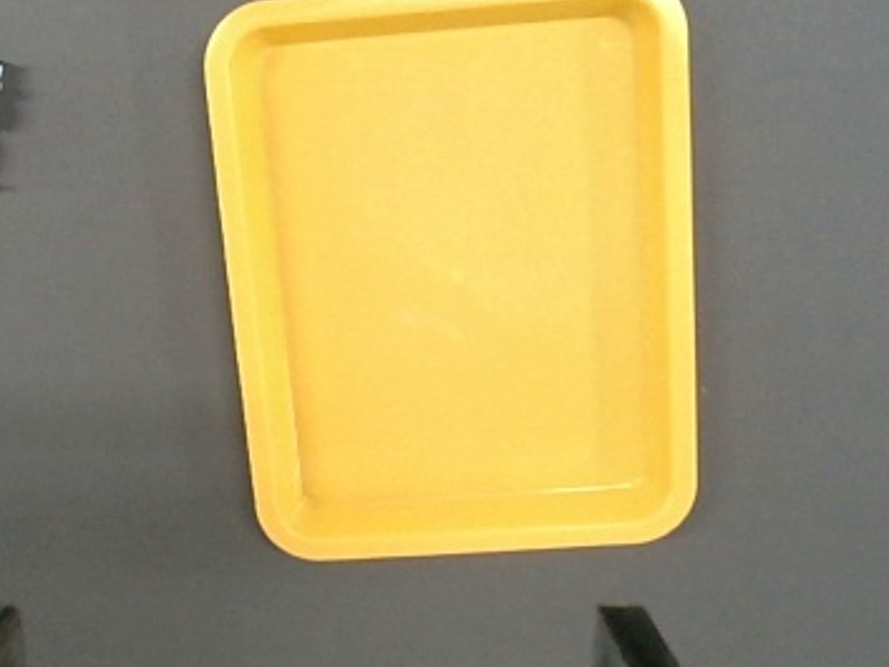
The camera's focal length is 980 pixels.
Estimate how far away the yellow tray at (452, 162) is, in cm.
55.8
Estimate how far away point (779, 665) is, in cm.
62.2
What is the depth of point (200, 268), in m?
0.60
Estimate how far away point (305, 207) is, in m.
0.58
